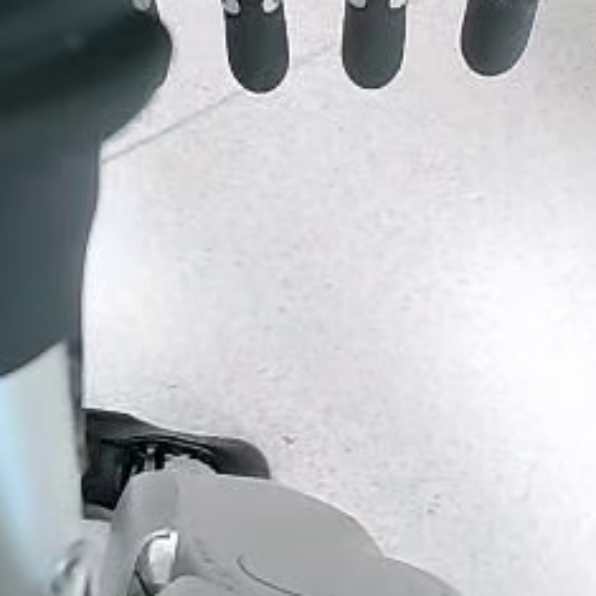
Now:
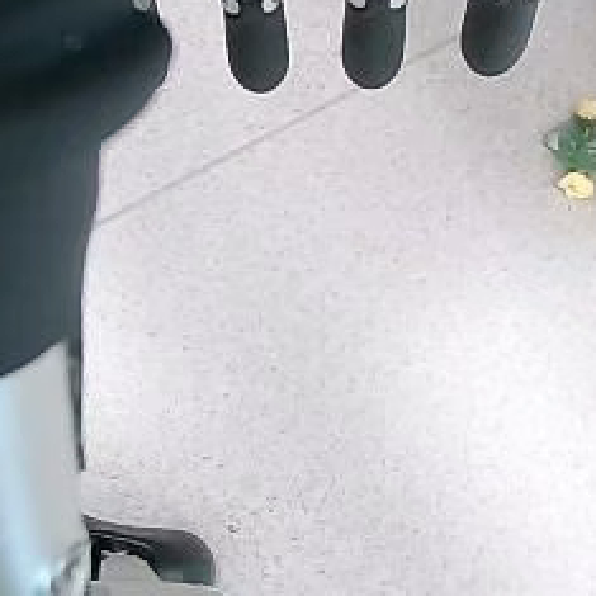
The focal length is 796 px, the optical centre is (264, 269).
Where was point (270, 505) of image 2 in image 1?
[324, 419]
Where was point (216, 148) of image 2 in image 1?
hidden
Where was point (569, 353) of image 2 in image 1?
out of view
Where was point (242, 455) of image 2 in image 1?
[296, 369]
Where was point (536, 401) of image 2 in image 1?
[594, 323]
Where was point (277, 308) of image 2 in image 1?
[332, 224]
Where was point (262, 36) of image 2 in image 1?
on the gripper
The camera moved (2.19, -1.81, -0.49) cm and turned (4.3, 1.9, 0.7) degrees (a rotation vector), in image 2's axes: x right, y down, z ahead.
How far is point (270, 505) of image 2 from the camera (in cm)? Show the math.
Match in image 1: (324, 419)
Lens distortion: small
Without the rotation = (324, 419) rotated by (-4.3, -1.9, -0.7) degrees = (301, 481)
Shift in x = 301 - 270 = 31 px
Pixels from centre = 301 - 264 = 37 px
Depth = (focal length · move right - pixels from centre · move ahead) / shift = (796 · 2.19 - 37 · (-0.49)) / 31 = (1743.24 - (-18.13)) / 31 = 1761.37 / 31 = 56.8 cm
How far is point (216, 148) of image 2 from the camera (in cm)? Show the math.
Match in image 1: hidden, so can't triangulate
Depth ≈ 64.2 cm
